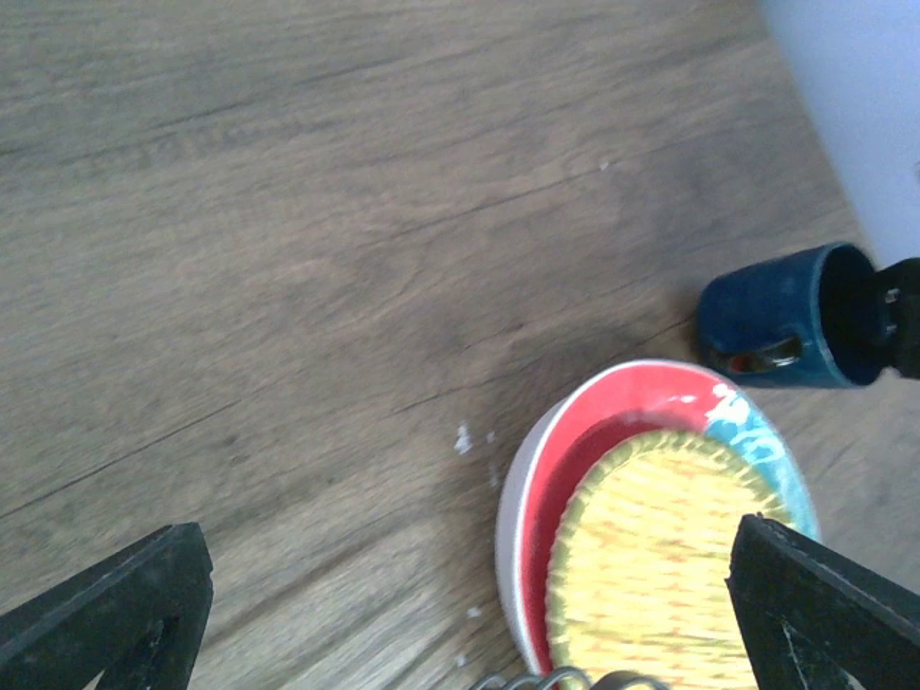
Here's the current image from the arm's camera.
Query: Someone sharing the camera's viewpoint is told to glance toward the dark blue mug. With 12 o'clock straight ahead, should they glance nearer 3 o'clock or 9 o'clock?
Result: 3 o'clock
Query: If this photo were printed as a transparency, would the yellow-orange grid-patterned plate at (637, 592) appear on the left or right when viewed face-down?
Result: left
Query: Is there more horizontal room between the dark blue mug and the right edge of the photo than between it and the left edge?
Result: no
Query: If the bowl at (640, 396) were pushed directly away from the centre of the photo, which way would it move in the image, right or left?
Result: right
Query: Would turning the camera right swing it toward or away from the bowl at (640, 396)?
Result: toward
